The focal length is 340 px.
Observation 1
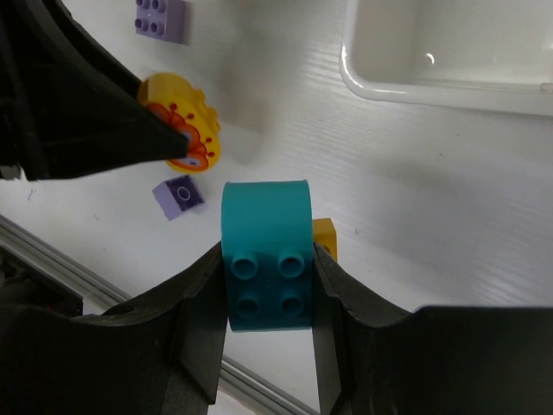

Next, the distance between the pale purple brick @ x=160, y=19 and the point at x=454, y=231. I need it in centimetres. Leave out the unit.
26.3
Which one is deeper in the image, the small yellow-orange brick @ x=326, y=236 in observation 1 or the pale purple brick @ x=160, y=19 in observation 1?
pale purple brick
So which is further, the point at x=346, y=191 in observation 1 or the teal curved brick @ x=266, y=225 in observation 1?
point at x=346, y=191 in observation 1
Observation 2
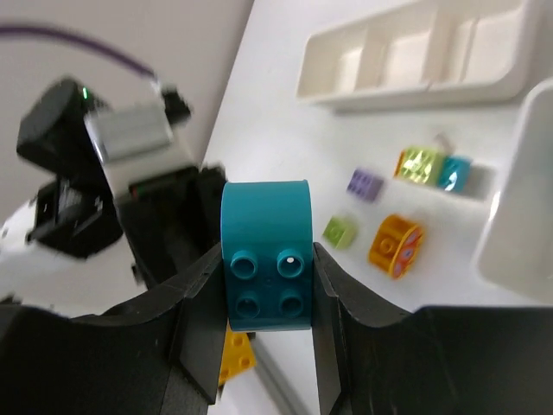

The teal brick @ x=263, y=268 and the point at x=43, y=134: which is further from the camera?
point at x=43, y=134
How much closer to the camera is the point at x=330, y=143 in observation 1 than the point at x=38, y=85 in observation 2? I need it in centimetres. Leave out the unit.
35.9
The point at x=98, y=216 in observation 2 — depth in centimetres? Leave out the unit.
29.8
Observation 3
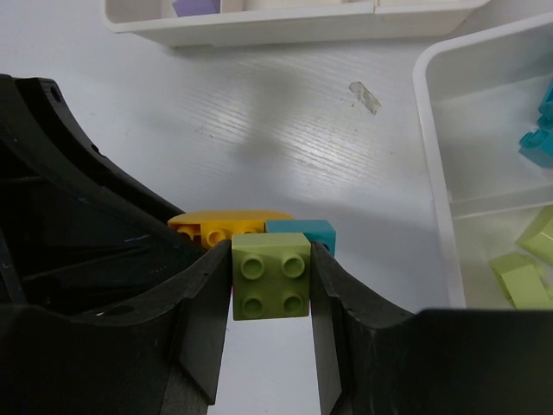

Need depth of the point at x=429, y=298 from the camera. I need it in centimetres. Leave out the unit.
26.5
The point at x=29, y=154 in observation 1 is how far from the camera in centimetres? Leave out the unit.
16.6
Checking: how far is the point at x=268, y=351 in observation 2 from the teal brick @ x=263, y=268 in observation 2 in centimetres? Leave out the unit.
46.9
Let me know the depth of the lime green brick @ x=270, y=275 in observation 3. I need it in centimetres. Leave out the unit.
13.1
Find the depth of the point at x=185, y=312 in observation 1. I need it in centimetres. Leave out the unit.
7.7
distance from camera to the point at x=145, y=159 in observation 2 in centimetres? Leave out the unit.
22.0
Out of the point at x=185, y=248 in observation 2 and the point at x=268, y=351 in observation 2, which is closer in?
point at x=185, y=248 in observation 2
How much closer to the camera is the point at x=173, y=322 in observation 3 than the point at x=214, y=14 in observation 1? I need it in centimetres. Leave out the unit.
18.5
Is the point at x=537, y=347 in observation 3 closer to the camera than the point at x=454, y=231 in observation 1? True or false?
True
